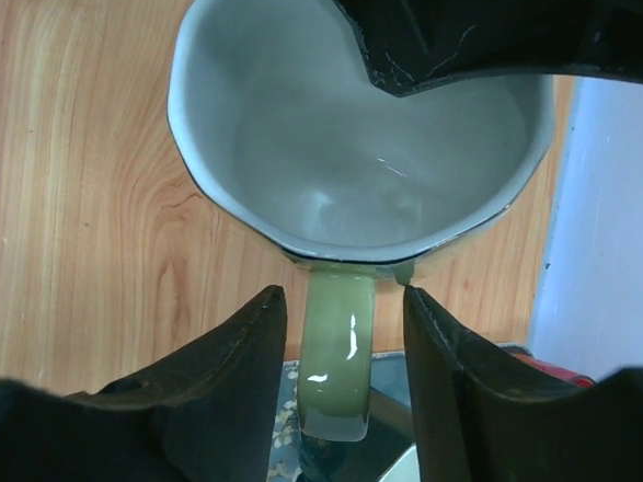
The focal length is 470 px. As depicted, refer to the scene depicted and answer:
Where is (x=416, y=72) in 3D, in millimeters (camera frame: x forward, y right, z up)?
(118, 24, 42)

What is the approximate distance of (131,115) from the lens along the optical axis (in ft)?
0.854

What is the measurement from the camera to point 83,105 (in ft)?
0.818

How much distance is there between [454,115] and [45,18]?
0.216m

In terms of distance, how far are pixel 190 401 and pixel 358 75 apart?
0.100 meters

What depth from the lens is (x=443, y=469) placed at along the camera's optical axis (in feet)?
0.300

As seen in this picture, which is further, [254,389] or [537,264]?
[537,264]

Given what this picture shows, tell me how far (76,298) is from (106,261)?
2.5cm

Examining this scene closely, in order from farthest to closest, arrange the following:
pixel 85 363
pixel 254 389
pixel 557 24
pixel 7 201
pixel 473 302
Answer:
1. pixel 473 302
2. pixel 85 363
3. pixel 7 201
4. pixel 254 389
5. pixel 557 24

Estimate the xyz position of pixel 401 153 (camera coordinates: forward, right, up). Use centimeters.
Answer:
(14.3, 2.5, 2.7)

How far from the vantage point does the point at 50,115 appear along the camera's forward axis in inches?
9.56

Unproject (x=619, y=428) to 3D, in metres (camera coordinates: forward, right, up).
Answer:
(0.037, 0.025, -0.016)

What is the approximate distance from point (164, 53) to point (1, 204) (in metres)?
0.114

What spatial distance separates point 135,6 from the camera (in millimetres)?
253

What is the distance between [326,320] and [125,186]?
0.653ft

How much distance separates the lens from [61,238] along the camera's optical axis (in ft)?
0.831

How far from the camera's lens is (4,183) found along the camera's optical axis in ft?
0.781

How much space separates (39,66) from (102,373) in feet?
0.544

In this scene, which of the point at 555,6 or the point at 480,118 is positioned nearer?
the point at 555,6

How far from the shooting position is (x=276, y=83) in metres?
0.128

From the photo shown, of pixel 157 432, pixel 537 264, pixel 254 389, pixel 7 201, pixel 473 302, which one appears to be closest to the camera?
pixel 157 432

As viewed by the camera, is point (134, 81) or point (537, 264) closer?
point (134, 81)

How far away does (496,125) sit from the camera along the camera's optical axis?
0.374 ft
